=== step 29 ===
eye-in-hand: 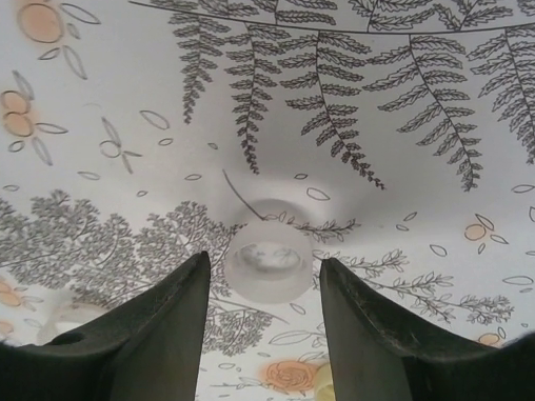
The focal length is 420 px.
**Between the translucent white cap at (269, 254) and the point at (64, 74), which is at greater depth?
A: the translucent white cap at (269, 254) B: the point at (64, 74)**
A: the translucent white cap at (269, 254)

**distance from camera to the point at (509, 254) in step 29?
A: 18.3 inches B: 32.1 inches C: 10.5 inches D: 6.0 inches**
D: 6.0 inches

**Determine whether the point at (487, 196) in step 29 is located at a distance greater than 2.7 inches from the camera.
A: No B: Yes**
B: Yes

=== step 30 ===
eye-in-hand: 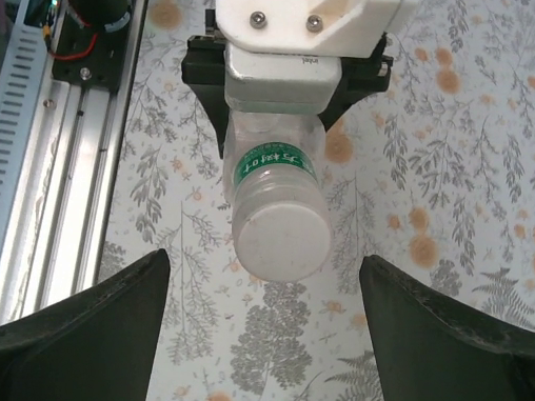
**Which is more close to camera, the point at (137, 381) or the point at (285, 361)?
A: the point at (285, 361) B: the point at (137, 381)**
B: the point at (137, 381)

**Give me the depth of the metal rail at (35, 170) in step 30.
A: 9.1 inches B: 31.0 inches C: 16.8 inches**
C: 16.8 inches

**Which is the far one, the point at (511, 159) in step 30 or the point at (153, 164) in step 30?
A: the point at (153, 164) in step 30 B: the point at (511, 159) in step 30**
B: the point at (511, 159) in step 30

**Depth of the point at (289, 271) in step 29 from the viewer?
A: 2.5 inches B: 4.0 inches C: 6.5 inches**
C: 6.5 inches

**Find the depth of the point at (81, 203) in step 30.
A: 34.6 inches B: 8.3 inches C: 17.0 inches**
C: 17.0 inches

